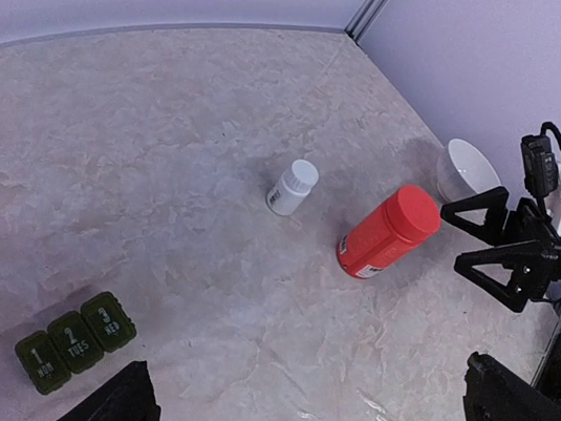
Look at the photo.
To line the red bottle seen at 405,219 up horizontally with the small white bottle seen at 298,179 in the image, which way should it not slide, right or left?
right

If your gaze crosses the photo side to side and lands on the red bottle seen at 405,219 earlier than the small white bottle seen at 298,179, which edge is it heading toward, right or left?
left

